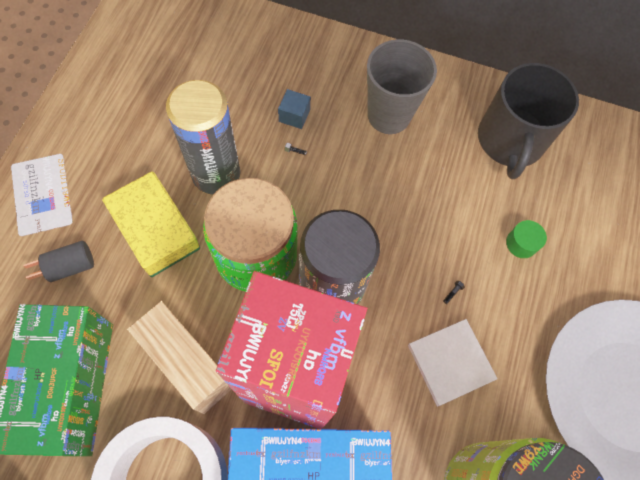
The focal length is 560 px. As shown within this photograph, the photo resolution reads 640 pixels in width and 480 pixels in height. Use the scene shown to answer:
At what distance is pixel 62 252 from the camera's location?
1.791ft

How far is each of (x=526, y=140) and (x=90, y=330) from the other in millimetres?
449

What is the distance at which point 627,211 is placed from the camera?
617 millimetres

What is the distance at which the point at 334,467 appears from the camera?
435 millimetres

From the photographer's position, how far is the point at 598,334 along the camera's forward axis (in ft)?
1.826

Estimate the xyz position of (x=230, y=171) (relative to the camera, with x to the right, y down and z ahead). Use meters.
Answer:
(-0.091, -0.069, 0.572)

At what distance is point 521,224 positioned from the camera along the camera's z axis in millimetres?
580

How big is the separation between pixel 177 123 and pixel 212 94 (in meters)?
0.040

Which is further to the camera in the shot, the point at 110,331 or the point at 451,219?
the point at 451,219

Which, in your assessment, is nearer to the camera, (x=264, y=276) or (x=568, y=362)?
(x=264, y=276)

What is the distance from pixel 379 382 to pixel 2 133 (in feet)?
4.440

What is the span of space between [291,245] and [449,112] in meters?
0.278

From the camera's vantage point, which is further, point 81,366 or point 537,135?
point 537,135

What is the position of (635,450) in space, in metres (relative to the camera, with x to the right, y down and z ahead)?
(0.293, 0.195, 0.524)

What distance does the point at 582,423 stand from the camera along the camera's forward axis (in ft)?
1.726

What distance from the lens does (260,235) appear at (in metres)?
0.485

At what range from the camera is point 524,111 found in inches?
25.76
